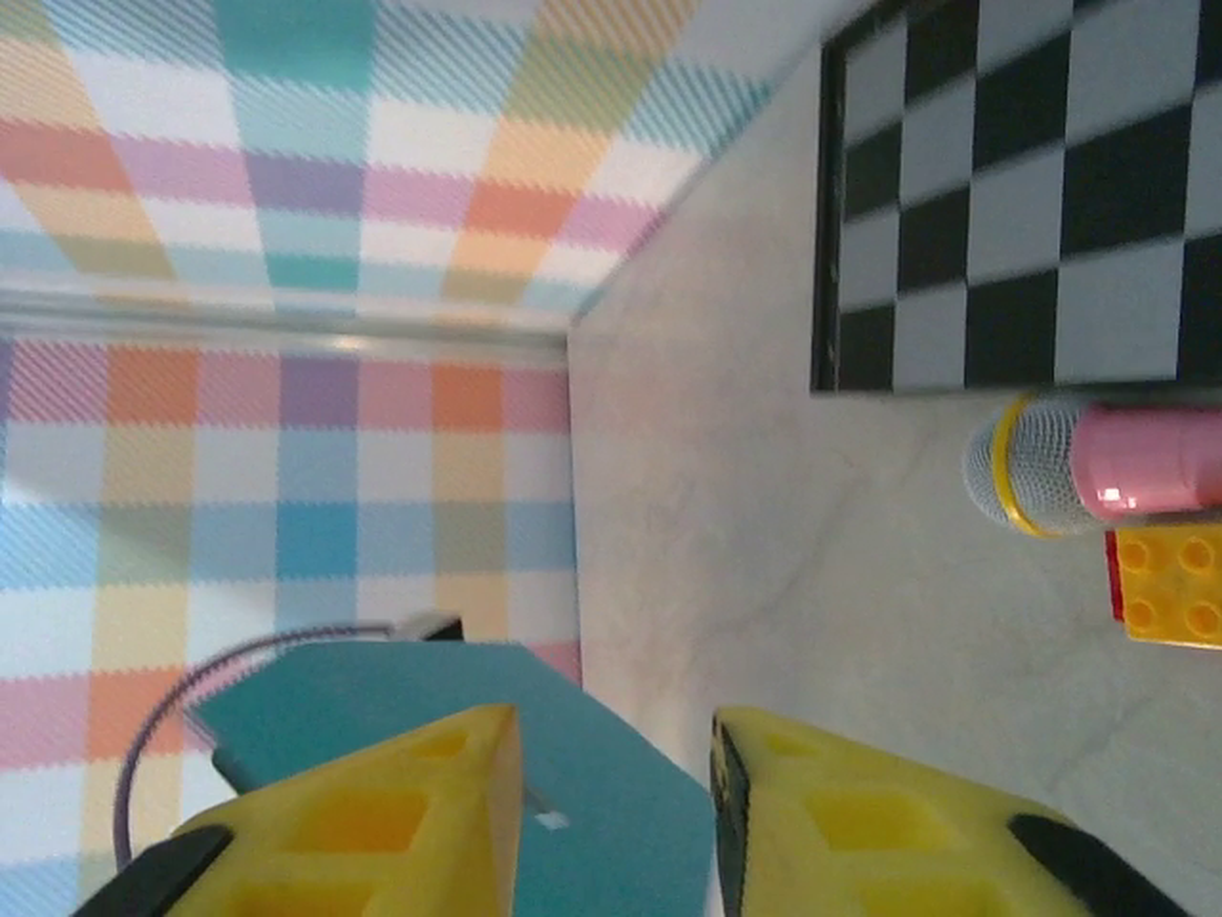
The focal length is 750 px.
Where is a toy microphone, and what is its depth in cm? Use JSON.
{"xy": [1058, 467], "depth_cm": 24.5}
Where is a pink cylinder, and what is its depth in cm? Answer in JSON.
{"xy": [1138, 459], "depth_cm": 22.8}
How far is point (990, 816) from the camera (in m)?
0.064
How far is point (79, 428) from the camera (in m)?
0.795
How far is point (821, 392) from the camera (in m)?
0.374
